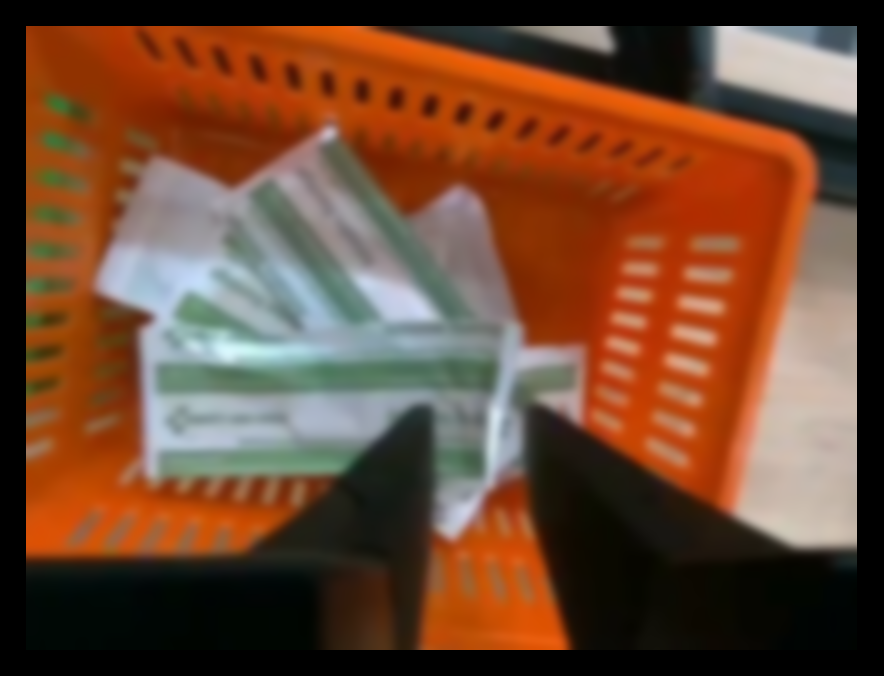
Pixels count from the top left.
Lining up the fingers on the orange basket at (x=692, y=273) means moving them 5.1 cm right and 1.9 cm up.
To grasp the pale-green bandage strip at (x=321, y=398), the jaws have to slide left.
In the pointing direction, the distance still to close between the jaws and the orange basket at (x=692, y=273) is 3.6 cm.
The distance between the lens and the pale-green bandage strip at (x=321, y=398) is 13.3 cm.
